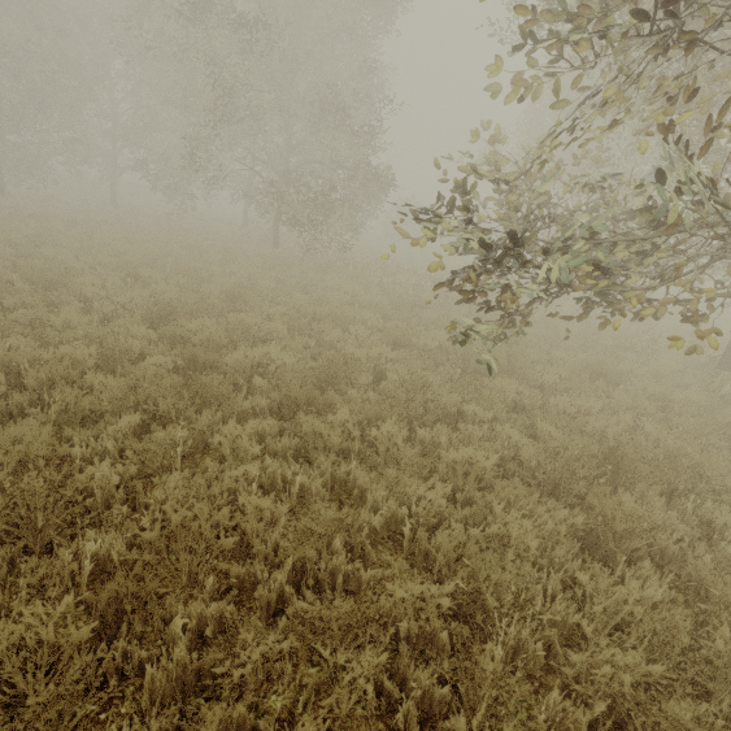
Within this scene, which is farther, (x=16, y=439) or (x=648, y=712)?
(x=16, y=439)

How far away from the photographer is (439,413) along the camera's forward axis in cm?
645

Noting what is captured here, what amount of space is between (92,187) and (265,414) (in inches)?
1374

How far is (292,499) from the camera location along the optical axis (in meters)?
4.36

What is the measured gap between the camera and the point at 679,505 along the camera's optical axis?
5.41 m

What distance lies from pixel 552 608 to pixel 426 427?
3141 millimetres

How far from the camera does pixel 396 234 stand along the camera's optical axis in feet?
103

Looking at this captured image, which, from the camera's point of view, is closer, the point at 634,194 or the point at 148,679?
the point at 148,679

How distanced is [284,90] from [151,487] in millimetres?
18368

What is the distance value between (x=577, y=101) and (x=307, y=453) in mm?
20592

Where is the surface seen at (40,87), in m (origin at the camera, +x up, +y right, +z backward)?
(12.60, -14.73, -17.87)

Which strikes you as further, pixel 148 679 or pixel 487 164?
pixel 487 164

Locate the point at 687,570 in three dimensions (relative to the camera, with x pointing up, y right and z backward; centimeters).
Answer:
(-189, 296, -402)

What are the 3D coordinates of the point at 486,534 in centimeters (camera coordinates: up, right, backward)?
(-154, 110, -390)

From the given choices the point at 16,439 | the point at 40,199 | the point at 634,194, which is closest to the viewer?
the point at 16,439

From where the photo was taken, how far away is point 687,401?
8.27 metres

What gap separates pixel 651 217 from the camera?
165 inches

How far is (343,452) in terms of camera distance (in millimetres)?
5365

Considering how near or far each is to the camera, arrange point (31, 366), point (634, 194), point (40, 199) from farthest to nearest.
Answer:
point (40, 199)
point (634, 194)
point (31, 366)

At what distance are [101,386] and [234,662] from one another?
13.2 feet

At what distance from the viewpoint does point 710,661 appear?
343 cm

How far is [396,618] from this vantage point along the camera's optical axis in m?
3.23
